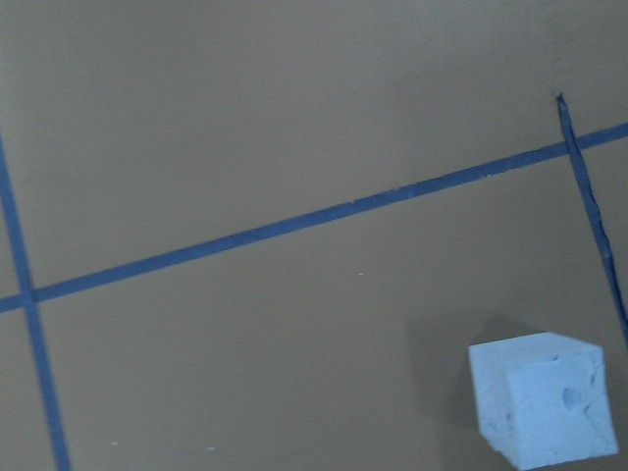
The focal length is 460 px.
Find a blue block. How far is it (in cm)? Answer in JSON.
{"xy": [540, 383], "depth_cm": 25.7}
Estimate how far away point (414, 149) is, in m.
0.324
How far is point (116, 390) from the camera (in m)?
0.307
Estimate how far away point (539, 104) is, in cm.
32.8
